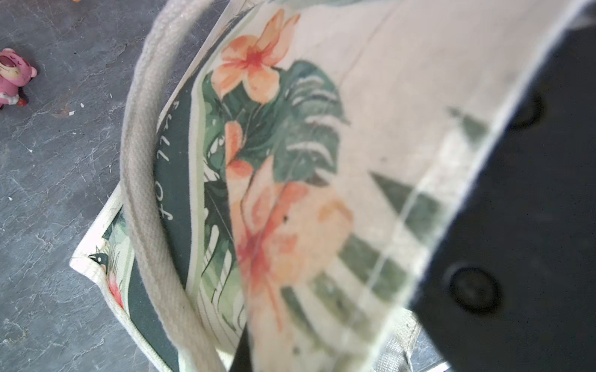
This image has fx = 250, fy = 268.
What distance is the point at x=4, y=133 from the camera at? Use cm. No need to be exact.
25
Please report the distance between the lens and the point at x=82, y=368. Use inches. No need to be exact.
11
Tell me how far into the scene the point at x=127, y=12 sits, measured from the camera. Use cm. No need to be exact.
28
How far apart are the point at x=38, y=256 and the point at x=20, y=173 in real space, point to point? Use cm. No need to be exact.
9
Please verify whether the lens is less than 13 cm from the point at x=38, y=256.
no
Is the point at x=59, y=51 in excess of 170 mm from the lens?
yes
